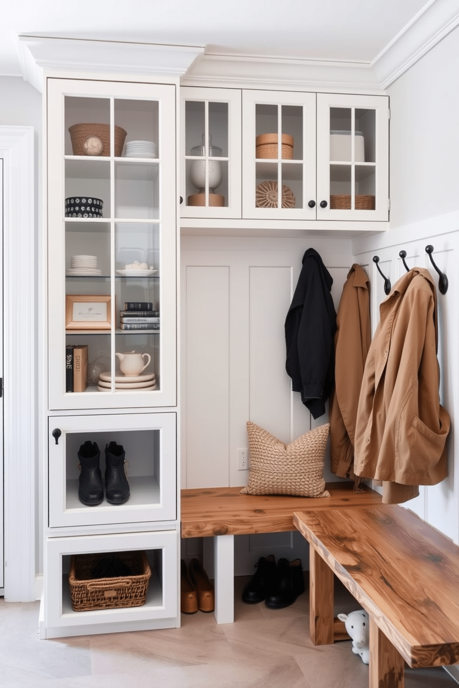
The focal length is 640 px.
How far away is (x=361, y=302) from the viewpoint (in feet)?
10.1

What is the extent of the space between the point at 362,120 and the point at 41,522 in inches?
94.4

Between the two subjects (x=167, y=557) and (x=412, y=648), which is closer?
(x=412, y=648)

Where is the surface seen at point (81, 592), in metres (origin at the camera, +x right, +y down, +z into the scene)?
(-0.61, 1.03, 2.64)

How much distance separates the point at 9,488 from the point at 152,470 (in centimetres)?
69

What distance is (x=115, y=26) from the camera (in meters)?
2.43

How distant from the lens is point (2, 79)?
2895mm

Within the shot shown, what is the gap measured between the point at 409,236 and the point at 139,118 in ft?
4.02

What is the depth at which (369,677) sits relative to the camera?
2.24 m

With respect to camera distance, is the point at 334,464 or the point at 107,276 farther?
the point at 334,464

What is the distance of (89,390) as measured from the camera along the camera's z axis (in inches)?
104

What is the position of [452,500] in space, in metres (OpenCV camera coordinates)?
(0.82, 0.58, 2.35)

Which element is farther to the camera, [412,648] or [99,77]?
[99,77]

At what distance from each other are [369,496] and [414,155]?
61.6 inches

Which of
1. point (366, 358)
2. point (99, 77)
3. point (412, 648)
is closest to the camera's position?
point (412, 648)

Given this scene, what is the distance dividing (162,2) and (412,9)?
90 cm

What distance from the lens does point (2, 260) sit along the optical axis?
2926mm

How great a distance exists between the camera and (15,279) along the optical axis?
2.92 m

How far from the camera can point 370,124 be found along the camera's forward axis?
2.92 m

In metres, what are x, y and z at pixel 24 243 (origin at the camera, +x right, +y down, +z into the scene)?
(-0.94, -0.46, 2.92)

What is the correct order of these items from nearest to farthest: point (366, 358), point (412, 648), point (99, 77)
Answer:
point (412, 648) → point (99, 77) → point (366, 358)

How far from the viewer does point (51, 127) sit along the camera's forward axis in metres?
2.56

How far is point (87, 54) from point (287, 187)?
999 millimetres
